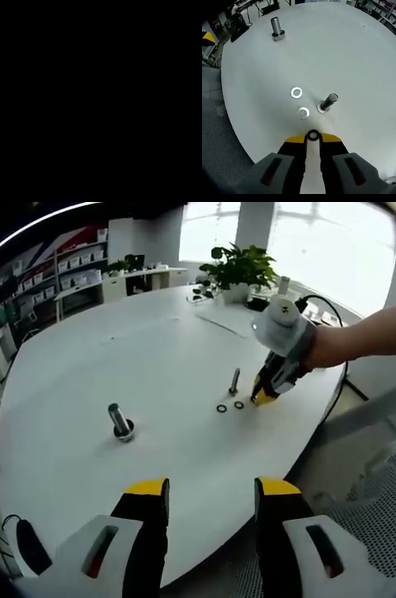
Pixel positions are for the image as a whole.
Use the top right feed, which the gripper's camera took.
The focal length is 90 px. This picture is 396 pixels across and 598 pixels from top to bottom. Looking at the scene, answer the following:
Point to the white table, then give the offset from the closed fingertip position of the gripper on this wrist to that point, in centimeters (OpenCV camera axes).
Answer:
(364, 68), offset (11.6, -11.8, 1.5)

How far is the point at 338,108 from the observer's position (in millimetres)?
127

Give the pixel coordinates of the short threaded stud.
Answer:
[327,102]

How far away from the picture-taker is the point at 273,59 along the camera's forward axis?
6.67 inches

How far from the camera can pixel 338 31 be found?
0.601ft

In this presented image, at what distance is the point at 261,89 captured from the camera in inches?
5.98

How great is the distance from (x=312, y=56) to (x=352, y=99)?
114 millimetres

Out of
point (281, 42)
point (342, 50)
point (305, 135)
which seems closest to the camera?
point (305, 135)

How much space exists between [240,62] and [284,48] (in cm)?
13.6

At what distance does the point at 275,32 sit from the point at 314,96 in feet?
0.619

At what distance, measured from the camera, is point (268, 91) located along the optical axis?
149 mm

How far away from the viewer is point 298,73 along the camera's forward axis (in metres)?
0.152

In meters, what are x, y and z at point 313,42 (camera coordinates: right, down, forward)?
(0.030, -0.130, 0.173)

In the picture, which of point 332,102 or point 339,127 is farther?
point 339,127

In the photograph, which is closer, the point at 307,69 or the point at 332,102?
the point at 332,102

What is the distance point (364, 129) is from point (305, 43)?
221mm

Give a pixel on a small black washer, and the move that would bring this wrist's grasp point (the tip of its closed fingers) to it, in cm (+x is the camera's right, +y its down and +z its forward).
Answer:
(309, 135), offset (-1.3, 0.4, -0.6)

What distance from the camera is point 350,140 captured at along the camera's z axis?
0.110m

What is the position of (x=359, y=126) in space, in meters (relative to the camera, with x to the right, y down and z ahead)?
(0.102, 0.052, 0.114)

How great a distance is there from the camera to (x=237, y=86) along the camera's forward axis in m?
0.164

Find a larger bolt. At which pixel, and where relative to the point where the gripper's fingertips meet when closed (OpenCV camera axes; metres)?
(276, 28), offset (-0.090, -0.221, 0.030)
